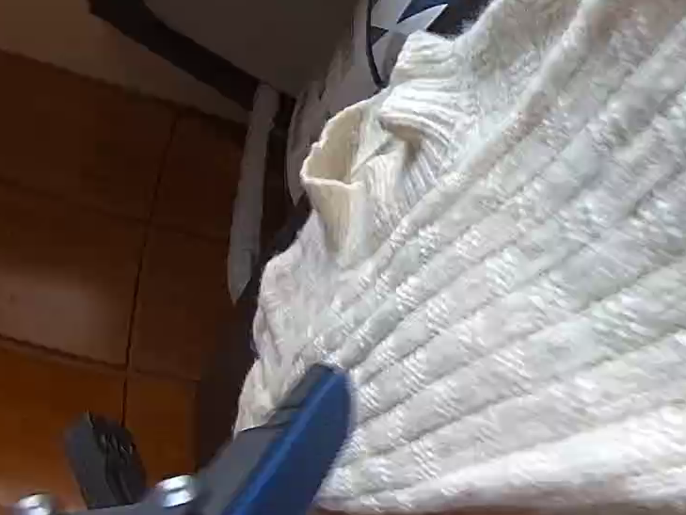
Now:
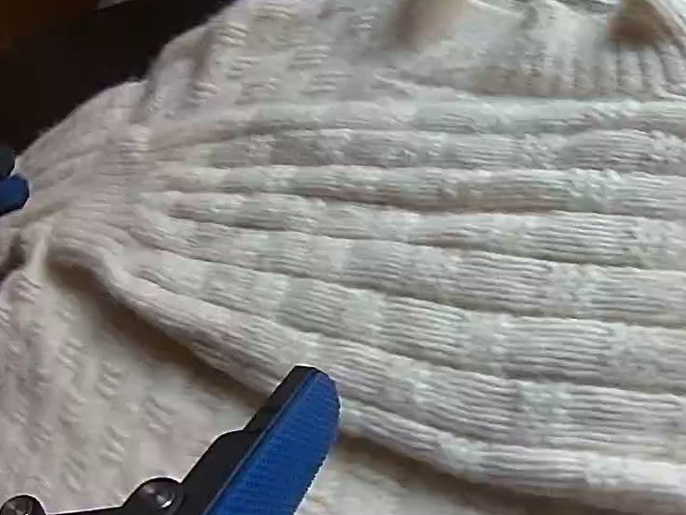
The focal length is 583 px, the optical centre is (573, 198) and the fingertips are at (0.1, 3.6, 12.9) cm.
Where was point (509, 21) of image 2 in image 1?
[363, 191]
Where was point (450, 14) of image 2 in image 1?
[342, 209]
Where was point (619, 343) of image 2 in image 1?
[438, 395]
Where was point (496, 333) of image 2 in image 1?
[396, 420]
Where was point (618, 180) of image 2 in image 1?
[413, 282]
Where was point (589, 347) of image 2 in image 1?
[428, 406]
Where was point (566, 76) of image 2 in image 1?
[393, 213]
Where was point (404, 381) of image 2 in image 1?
[377, 471]
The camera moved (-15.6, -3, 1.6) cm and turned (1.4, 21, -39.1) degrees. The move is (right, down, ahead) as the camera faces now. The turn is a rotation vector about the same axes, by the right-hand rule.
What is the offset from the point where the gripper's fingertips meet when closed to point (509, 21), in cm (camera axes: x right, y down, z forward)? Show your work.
In image 1: (363, 191)
Lens distortion: small
Without the rotation = (363, 191) rotated by (-1.4, -21, 39.1) degrees = (155, -36)
Disparity in x = 155 - 509 = -354 px
Pixels from centre = 155 - 573 = -418 px
Depth = (focal length * move right - pixels from centre * move ahead) / disparity = (583 * (-15.6) - (-418) * 1.6) / (-354) = (-9094.8 - (-668.8)) / (-354) = -8426 / (-354) = 23.8 cm
Right of the camera ~ -2.7 cm
Down from the camera ~ -7.5 cm
Offset = (right, down, depth) - fingertips = (-2.7, -7.5, 23.8) - (0.1, 3.6, 12.9) = (-2.8, -11.1, 10.9) cm
Would closing now pinch that exact spot? no
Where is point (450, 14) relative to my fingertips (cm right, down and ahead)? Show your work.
In image 1: (342, 209)
Lens distortion: small
Without the rotation = (342, 209) rotated by (-1.4, -21, 39.1) degrees = (114, -39)
Disparity in x = 114 - 450 = -336 px
Pixels from centre = 114 - 573 = -459 px
Depth = (focal length * move right - pixels from centre * move ahead) / disparity = (583 * (-15.6) - (-459) * 1.6) / (-336) = (-9094.8 - (-734.4)) / (-336) = -8360.4 / (-336) = 24.9 cm
Right of the camera ~ -5.5 cm
Down from the camera ~ -8.3 cm
Offset = (right, down, depth) - fingertips = (-5.5, -8.3, 24.9) - (0.1, 3.6, 12.9) = (-5.6, -11.9, 12.0) cm
Would closing now pinch that exact spot? no
